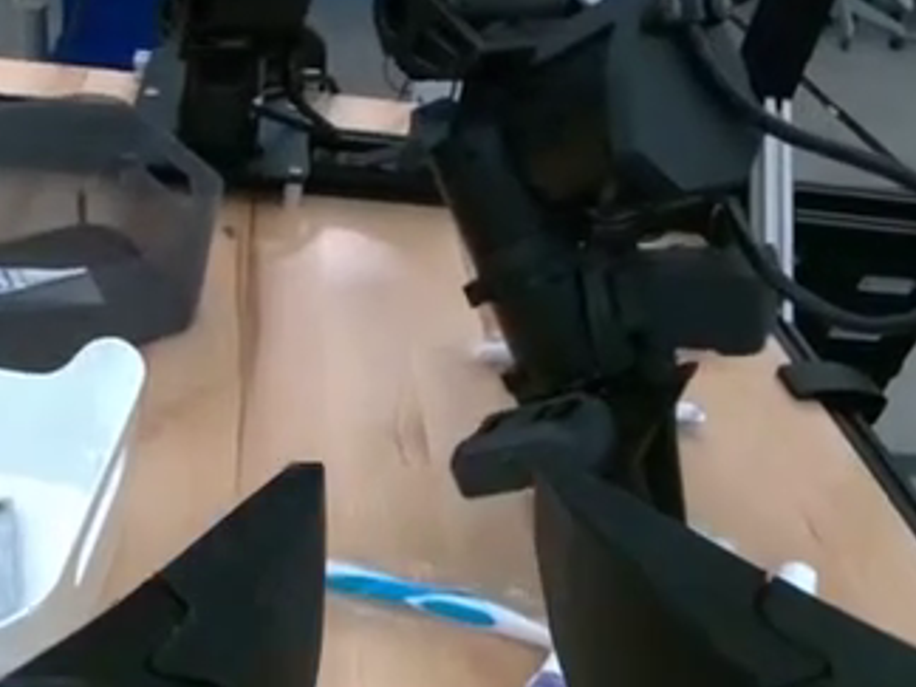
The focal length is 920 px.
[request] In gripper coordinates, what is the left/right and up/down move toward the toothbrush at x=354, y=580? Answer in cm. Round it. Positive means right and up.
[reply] (-1, -16)
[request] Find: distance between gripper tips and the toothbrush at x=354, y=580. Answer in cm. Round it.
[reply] 27
